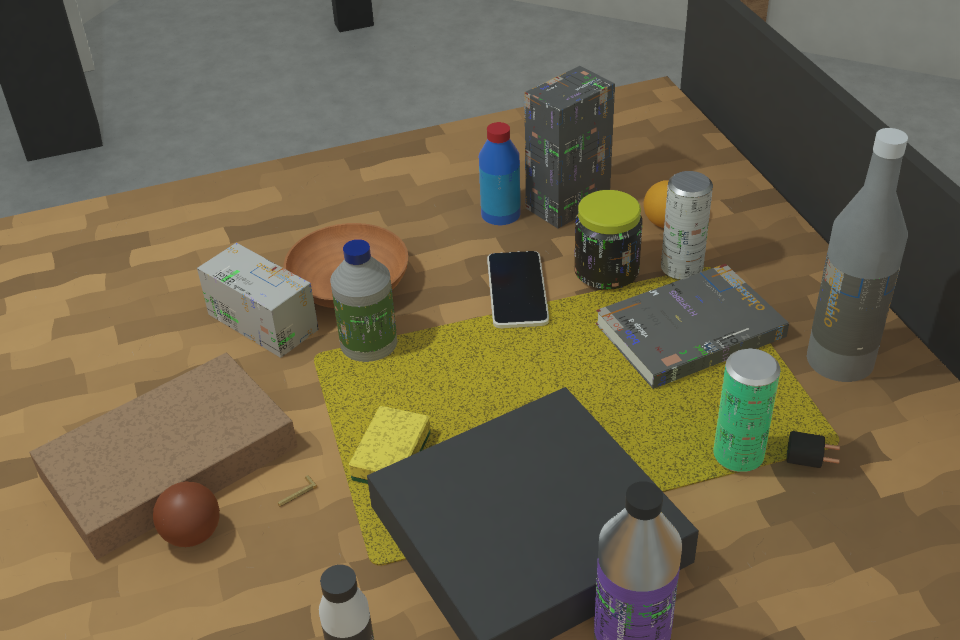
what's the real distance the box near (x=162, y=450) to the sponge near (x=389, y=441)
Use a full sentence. Measured point to point, the box near (x=162, y=450) and the sponge near (x=389, y=441) are 0.8 ft apart.
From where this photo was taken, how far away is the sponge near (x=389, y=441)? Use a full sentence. From where the picture was taken, the sponge near (x=389, y=441) is about 4.0 ft away.
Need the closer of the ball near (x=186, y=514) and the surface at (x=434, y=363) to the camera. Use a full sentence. Depth-wise, of the ball near (x=186, y=514) and the surface at (x=434, y=363), the nearer is the ball near (x=186, y=514).
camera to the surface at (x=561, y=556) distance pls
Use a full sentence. The distance between the lens and the surface at (x=561, y=556) is 3.5 ft.
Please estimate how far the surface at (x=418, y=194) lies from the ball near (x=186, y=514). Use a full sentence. distance from the surface at (x=418, y=194) to the ball near (x=186, y=514) is roughly 2.1 ft
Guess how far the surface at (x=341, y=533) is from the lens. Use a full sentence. In this image, the depth of the surface at (x=341, y=533) is roughly 3.9 ft.
